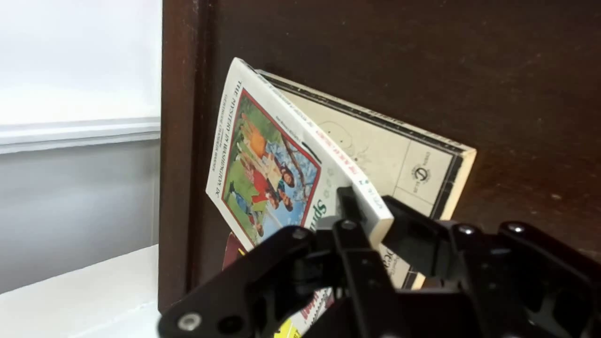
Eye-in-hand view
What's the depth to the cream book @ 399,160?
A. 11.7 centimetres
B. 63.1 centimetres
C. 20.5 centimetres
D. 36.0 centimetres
C
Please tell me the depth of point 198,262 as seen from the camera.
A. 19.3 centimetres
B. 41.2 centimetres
B
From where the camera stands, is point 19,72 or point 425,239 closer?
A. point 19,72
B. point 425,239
B
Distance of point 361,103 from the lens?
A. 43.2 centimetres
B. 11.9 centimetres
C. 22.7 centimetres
C
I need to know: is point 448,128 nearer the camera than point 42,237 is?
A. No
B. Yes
B
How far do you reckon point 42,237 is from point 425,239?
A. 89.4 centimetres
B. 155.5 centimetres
B
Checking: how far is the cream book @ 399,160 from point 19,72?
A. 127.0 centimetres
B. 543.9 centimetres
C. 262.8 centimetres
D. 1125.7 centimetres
A
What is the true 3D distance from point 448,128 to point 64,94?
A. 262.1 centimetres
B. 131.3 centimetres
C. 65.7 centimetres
B
